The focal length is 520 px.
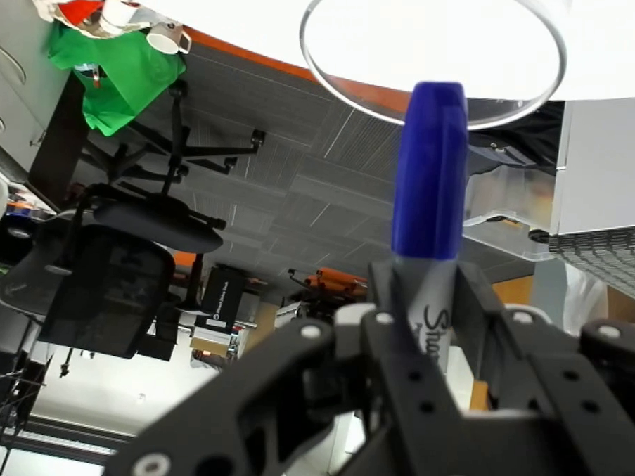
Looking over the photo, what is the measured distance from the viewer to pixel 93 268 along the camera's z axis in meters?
2.579

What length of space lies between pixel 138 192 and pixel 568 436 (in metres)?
2.181

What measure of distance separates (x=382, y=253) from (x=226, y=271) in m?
2.866

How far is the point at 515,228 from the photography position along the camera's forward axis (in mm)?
2170

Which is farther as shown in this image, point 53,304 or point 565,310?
point 53,304

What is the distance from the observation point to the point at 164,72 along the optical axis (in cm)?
178.0

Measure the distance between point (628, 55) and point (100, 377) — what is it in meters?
7.463

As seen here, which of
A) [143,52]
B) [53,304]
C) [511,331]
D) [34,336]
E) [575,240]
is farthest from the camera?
[34,336]

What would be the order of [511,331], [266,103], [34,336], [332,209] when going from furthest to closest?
[34,336] > [332,209] > [266,103] > [511,331]

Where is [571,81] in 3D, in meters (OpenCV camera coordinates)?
(0.144, -0.089, 0.291)

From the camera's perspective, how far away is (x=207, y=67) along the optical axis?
188.8 centimetres

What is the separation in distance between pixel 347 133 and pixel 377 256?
1.965 m

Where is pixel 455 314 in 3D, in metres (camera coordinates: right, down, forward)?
(0.043, 0.024, 0.160)

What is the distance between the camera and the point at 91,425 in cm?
678.4

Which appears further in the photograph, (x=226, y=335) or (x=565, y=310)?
(x=226, y=335)

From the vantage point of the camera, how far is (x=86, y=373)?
22.084 ft

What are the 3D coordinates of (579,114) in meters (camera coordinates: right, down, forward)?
(0.568, -0.267, 1.111)

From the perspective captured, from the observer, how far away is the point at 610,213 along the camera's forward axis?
0.979m

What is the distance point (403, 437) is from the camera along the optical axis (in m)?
0.079

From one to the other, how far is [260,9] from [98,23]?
4.842 feet

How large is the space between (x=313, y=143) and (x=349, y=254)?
1.953 m

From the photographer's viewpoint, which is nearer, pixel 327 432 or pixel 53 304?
pixel 327 432

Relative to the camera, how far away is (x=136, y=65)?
1.675 meters
